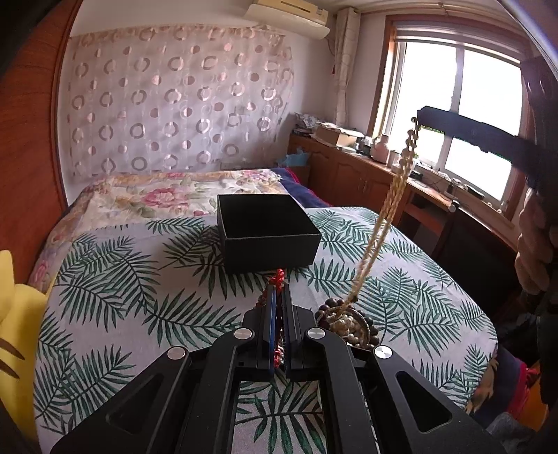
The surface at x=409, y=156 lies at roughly 11.5cm from the camera.
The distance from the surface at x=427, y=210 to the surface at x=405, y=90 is 126.2cm.
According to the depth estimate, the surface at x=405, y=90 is 140.0cm from the camera.
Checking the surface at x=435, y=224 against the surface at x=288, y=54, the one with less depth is the surface at x=435, y=224.
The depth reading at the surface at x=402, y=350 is 20.2cm.
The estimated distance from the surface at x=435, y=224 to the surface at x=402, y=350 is 119.1cm.
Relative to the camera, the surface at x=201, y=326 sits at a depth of 20.2cm.
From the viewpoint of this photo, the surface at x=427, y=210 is 110.4cm away.
